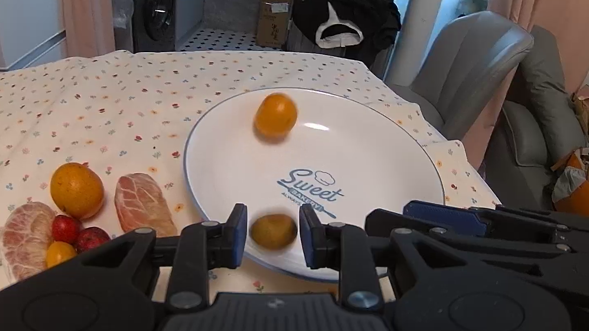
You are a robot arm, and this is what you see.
If you walked around to the far side and faced the camera, would the large orange located at <77, 189> be on your right or left relative to the brown-green fruit located at <274, 232>?
right
Flicking between left and right images of a stereo camera here, which would appear to jump less: the small orange fruit located at <276, 115> or the brown-green fruit located at <274, 232>?
the small orange fruit
If the goal is to get the peeled citrus segment located at <140, 204> farther from the photo's vertical midline, should I tap its right or left side?
right
Which edge should a side-to-side scan start from, right or left, if the brown-green fruit located at <274, 232> is meant to come ahead of the peeled citrus segment located at <140, 204>?
right
Suppose the small orange fruit located at <276, 115> is pushed on its left side, camera view. Does it slide toward the large orange located at <77, 189>?
no
